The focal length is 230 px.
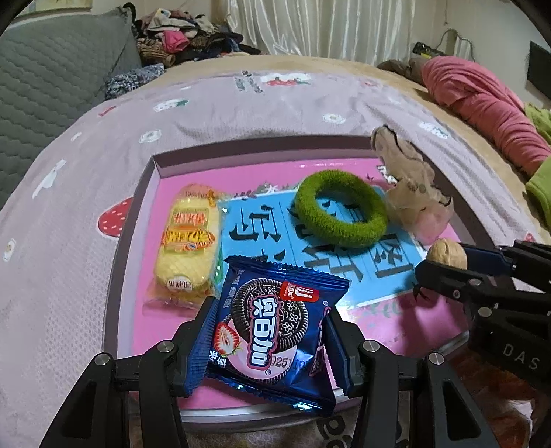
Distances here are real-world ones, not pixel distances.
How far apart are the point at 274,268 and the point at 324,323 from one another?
39 millimetres

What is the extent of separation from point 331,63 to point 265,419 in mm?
1234

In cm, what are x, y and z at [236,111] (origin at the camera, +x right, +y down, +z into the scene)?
(-5.9, -17.5, 31.9)

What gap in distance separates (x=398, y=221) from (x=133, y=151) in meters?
0.319

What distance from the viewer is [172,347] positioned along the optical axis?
0.069m

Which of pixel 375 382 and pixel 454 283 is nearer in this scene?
pixel 375 382

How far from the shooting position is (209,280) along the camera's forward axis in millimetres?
127

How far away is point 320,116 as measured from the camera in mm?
312

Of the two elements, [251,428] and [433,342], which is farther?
[433,342]

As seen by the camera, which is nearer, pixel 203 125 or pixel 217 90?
pixel 203 125

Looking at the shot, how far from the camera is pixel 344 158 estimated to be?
24.5 centimetres

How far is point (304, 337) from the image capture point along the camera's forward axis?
89 millimetres

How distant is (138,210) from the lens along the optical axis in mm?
164

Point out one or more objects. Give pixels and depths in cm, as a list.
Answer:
- shallow box (134, 226): 15.4 cm
- blue cookie packet (274, 333): 9.1 cm
- yellow wrapped cake (187, 244): 13.5 cm

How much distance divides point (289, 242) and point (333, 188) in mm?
66

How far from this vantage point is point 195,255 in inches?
5.14

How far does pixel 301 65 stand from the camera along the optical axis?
775mm

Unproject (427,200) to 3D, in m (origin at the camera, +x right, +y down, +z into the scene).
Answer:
(0.118, -0.020, 0.149)
